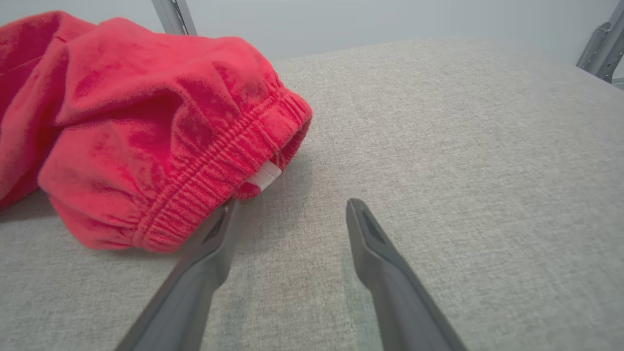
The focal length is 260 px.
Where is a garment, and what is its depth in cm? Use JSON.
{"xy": [112, 113], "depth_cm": 9.5}
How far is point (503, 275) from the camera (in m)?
0.11
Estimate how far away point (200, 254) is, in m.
0.08
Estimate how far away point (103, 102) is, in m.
0.09
